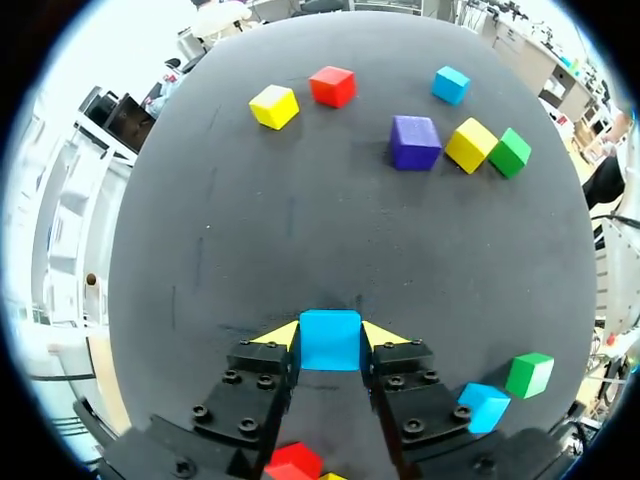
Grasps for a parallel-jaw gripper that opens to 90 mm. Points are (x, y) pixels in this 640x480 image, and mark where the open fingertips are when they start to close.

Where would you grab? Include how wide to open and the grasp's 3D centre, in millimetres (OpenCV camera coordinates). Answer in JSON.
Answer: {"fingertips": [[371, 168], [452, 162]], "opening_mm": 69, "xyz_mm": [64, -60, 141]}

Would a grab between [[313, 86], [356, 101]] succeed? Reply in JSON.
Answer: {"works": true}

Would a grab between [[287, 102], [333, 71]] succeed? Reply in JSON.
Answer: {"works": false, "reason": "misses"}

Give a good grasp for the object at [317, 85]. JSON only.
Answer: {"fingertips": [[313, 112], [358, 79]]}

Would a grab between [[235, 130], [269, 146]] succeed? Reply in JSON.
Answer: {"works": false, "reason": "misses"}

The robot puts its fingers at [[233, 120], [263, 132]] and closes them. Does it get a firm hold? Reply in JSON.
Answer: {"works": false, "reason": "slips"}

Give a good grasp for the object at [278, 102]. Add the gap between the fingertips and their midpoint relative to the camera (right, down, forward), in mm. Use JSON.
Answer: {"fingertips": [[254, 138], [300, 92]], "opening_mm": 72, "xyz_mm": [-49, -127, 171]}

